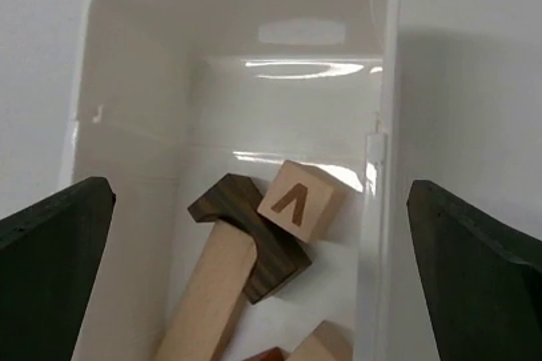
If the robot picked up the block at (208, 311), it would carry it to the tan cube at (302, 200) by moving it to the right in the frame.
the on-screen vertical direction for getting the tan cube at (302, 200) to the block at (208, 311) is down
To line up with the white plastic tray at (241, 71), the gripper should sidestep left.
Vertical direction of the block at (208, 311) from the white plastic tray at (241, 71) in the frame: down
